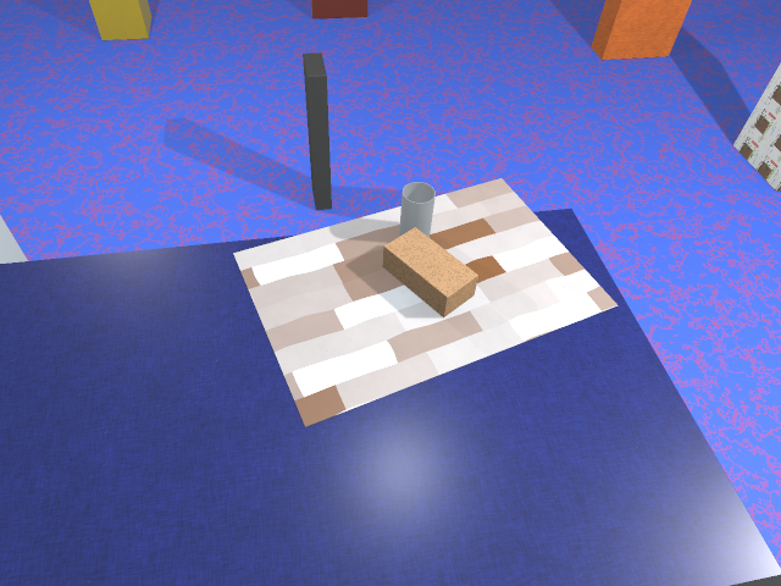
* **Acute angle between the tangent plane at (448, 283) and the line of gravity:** 90 degrees
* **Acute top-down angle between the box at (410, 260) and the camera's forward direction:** 46 degrees
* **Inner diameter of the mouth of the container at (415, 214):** 63 millimeters
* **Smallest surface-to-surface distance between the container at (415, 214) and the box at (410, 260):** 9 millimeters
